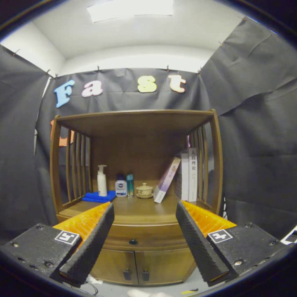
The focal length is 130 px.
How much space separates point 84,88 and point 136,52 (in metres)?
1.102

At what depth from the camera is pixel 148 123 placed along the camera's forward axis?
0.509m

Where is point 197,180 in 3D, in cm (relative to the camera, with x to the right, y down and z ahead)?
(20.9, 15.4, 52.9)

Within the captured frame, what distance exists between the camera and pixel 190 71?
134.3 cm

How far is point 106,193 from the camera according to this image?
2.007ft

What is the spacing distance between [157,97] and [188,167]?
95.7 centimetres

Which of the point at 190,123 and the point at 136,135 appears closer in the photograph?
the point at 190,123

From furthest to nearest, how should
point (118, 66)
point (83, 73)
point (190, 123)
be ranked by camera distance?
point (118, 66) > point (83, 73) > point (190, 123)

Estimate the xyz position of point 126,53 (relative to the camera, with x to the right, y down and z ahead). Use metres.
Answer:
(-0.312, -1.638, 1.454)

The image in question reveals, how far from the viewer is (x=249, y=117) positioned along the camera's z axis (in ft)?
2.252

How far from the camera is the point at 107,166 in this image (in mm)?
699

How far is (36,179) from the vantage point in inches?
33.80

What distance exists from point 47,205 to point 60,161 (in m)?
0.548

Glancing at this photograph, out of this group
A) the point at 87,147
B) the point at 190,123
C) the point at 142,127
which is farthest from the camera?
the point at 87,147

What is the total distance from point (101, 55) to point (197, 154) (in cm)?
209.1

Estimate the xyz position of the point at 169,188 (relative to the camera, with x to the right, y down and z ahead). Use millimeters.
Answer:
(113, 252, 693)

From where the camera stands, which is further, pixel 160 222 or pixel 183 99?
pixel 183 99

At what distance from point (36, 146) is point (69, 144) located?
86.6cm

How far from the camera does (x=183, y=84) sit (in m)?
1.279

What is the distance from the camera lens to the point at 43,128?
980mm

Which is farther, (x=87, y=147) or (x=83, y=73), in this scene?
(x=83, y=73)

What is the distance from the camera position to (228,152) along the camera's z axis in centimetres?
92.0

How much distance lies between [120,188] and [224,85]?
122.9cm
